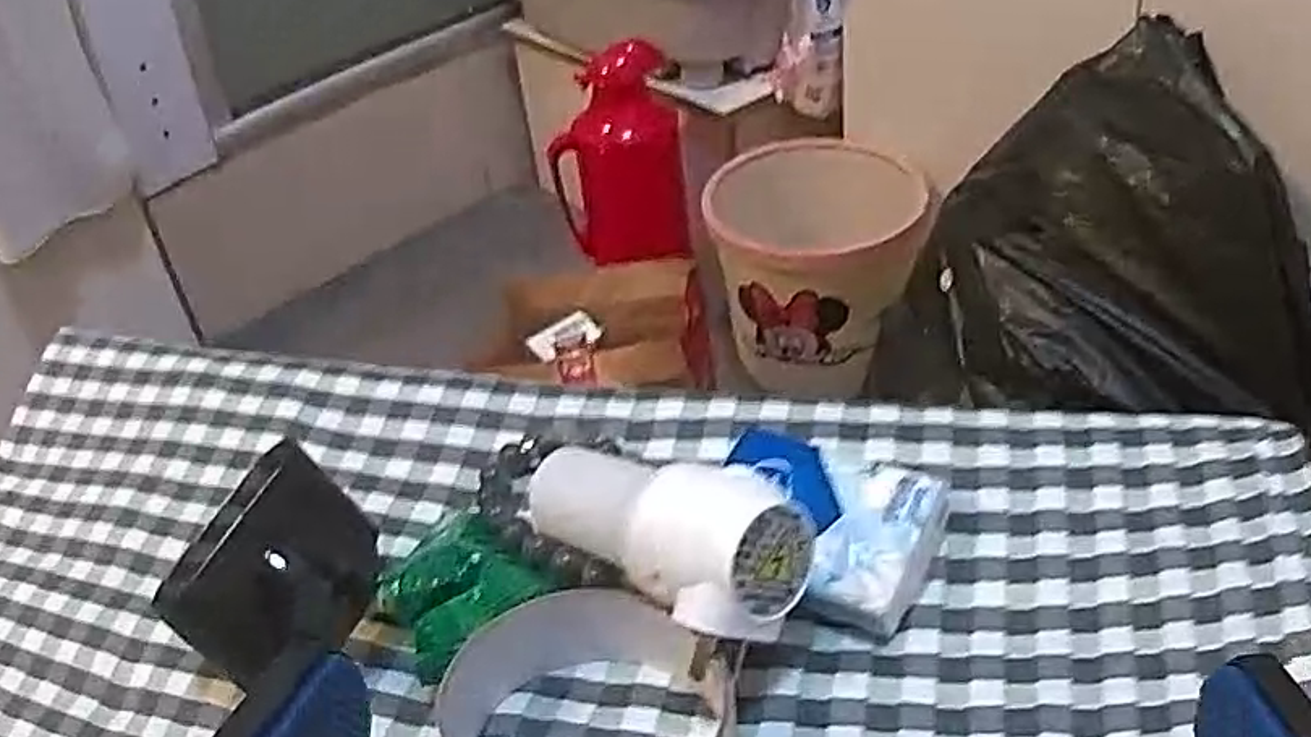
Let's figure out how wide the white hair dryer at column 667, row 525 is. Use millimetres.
41
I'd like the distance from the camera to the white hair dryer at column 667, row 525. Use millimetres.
272
